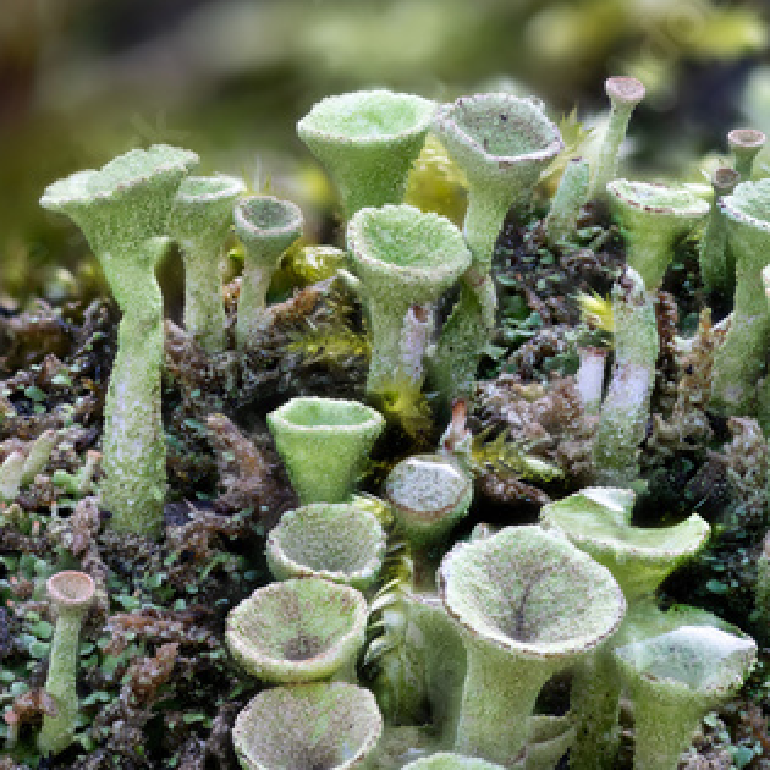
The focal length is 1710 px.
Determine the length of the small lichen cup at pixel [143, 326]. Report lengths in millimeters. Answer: About 16 millimeters, I think.
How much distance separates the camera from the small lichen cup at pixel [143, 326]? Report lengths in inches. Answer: 2.8 inches from the camera.
